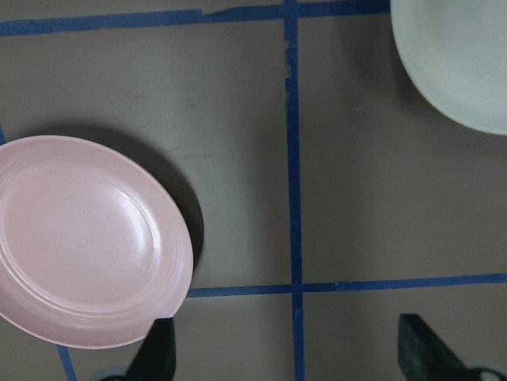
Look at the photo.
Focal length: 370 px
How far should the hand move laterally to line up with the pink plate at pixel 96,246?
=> Left 158 millimeters
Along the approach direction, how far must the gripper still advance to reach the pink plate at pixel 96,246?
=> About 170 millimeters
